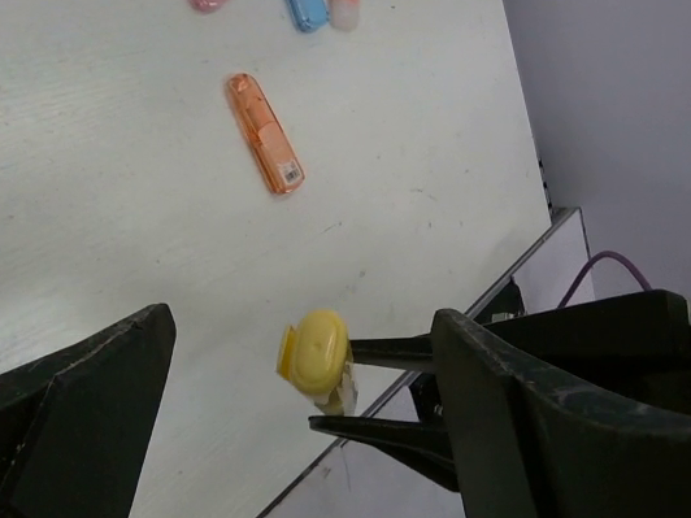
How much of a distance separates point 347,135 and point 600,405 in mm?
358

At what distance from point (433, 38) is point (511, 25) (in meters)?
0.20

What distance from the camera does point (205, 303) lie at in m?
0.33

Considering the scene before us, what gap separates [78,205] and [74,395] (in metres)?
0.22

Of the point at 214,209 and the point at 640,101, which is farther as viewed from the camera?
the point at 640,101

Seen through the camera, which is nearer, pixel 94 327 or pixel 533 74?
pixel 94 327

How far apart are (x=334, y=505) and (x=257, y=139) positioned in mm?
293

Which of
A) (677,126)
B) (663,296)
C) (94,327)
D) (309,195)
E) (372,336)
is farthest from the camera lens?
(677,126)

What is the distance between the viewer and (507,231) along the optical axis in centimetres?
58.9

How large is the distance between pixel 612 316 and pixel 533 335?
2.6 centimetres

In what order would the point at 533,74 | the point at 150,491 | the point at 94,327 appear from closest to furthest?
the point at 94,327
the point at 150,491
the point at 533,74

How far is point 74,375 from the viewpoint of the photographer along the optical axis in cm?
9.0

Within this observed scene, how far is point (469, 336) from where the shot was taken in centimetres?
11.7

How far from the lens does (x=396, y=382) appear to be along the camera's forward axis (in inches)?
18.18

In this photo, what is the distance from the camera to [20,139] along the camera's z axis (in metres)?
0.25

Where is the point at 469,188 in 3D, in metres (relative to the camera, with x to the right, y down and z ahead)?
(0.128, -0.073, 0.536)

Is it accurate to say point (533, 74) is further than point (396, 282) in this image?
Yes

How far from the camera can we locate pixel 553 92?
0.64 metres

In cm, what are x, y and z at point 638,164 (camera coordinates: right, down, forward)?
(34.9, -11.3, 62.3)

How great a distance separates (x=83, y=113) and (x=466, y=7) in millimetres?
409

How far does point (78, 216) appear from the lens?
273mm

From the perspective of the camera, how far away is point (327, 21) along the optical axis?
39.5 centimetres

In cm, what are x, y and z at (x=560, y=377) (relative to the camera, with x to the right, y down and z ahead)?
(3.9, 2.1, 9.4)
